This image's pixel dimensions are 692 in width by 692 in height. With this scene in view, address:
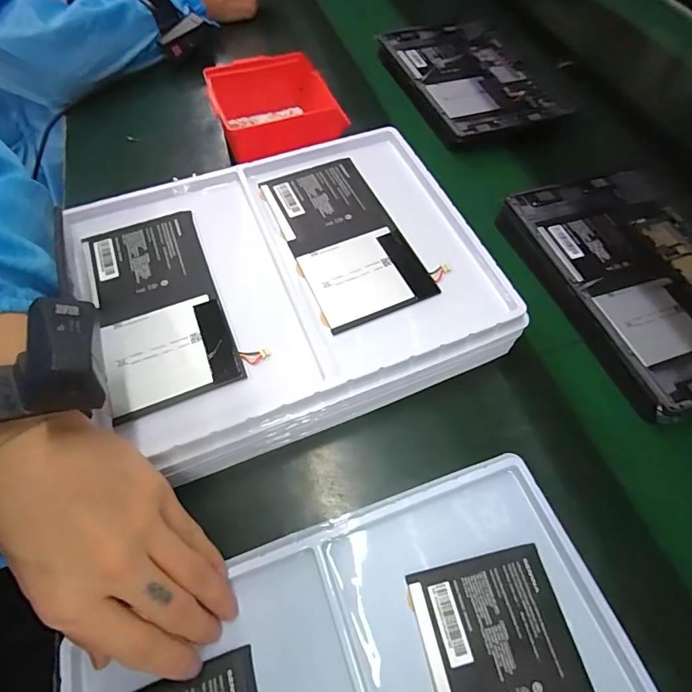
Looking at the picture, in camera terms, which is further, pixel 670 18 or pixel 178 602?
pixel 670 18

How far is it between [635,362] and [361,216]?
261 millimetres

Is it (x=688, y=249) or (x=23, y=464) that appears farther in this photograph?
(x=688, y=249)

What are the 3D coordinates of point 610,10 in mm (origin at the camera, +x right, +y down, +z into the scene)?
(489, -619, 771)

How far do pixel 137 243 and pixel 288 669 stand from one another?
32.8cm

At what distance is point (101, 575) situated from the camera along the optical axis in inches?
7.85

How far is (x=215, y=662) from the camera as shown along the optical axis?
0.823ft

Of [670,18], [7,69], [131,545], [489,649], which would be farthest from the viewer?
[670,18]

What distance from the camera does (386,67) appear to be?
590 mm

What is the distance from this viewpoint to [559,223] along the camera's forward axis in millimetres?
418

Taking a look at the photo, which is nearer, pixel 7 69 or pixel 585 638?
pixel 585 638

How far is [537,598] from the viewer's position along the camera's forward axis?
26.8 centimetres

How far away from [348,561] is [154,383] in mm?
178

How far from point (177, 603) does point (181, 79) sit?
2.099 ft

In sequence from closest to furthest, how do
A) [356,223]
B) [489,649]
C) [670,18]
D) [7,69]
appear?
1. [489,649]
2. [356,223]
3. [7,69]
4. [670,18]

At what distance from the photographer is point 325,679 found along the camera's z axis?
25.1 cm

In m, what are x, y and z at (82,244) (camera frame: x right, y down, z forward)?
(-0.221, -0.085, 0.350)

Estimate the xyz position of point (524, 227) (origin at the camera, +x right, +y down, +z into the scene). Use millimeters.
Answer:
(181, -120, 422)

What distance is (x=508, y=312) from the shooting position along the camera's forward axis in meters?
0.31

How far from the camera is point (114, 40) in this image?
532 mm

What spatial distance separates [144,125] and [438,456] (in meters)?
0.53

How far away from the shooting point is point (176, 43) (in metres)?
0.56

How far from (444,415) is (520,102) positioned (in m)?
0.44
